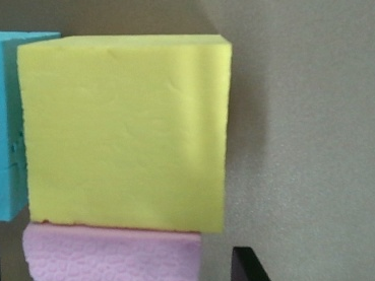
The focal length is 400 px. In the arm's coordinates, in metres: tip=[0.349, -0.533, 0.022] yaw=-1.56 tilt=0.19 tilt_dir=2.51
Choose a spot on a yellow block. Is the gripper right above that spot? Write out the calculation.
Yellow block: at (123, 135)
Spot straight below the gripper: (116, 266)
Error right in the picture ~ 0.010 m
Error up in the picture ~ 0.066 m
Picture right, in the arm's axes = (cos(yaw), sin(yaw)) = (cos(-1.56), sin(-1.56)) = (0.011, -1.000)
Picture up, in the arm's axes = (-sin(yaw), cos(yaw)) = (1.000, 0.011)
Move = error right * picture right + error up * picture up = 0.010 * (0.011, -1.000) + 0.066 * (1.000, 0.011) = (0.066, -0.009) m
Goal = tip + move = (0.349, -0.533) + (0.066, -0.009) = (0.415, -0.542) m
Length of the move = sqrt(0.066**2 + (-0.009)**2) = 0.067 m
Lined up (within 0.02 m)? 0.067 >= 0.02, so no
